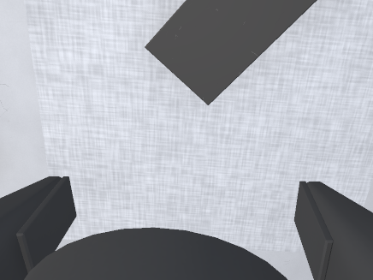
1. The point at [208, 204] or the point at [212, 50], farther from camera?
The point at [208, 204].
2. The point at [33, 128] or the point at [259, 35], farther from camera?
The point at [33, 128].
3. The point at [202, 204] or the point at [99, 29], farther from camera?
The point at [202, 204].
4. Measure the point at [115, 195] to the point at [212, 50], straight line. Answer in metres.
Roughly 0.153 meters.
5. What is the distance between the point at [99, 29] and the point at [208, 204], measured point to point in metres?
Roughly 0.165 meters.
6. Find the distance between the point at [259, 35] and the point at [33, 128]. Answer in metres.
Roughly 0.184 meters.
